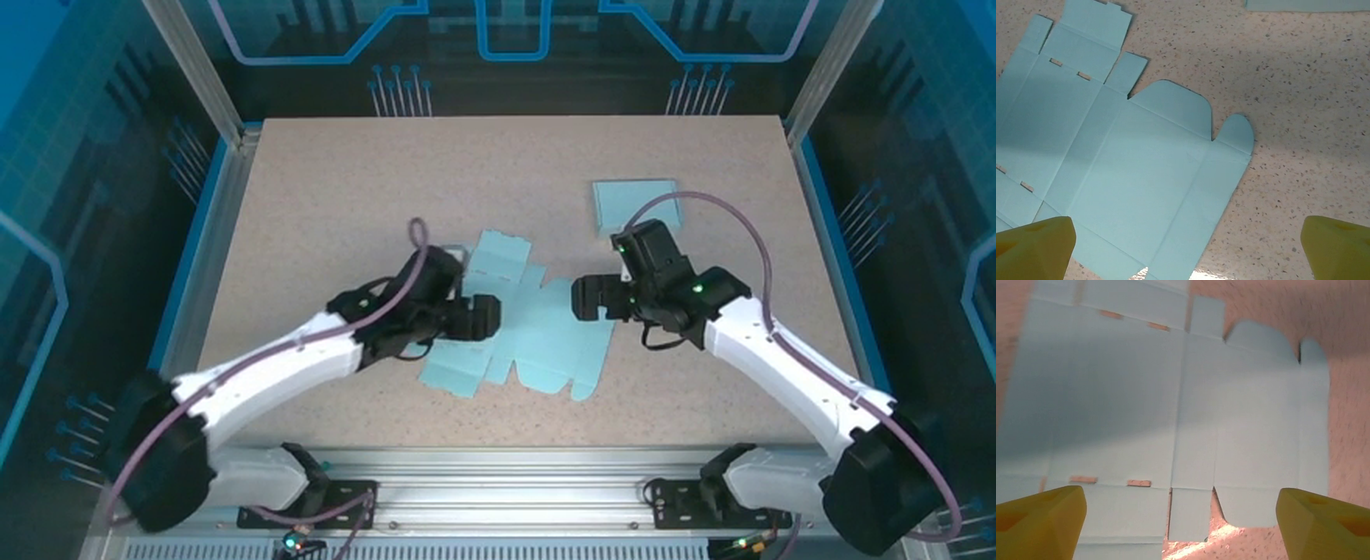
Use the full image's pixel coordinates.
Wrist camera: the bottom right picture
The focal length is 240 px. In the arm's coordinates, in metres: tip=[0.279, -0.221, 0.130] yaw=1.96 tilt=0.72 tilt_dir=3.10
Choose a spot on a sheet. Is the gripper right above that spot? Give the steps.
Sheet: at (1164, 405)
Going straight down, the gripper lands at: (1131, 473)
Gap right in the image: about 0.027 m
Gap up in the image: about 0.060 m
Image right, in the arm's axes = (cos(yaw), sin(yaw)) = (cos(1.96), sin(1.96)) = (-0.379, 0.925)
Image up, in the arm's axes = (-sin(yaw), cos(yaw)) = (-0.925, -0.379)
Move = gap right * image right + gap up * image up = 0.027 * (-0.379, 0.925) + 0.060 * (-0.925, -0.379) = (-0.066, 0.002) m
Target = tip + move = (0.279, -0.221) + (-0.066, 0.002) = (0.213, -0.219) m
Distance to move = sqrt((-0.066)^2 + 0.002^2) = 0.066 m
Lined up (within 0.02 m)? 0.066 >= 0.02, so no
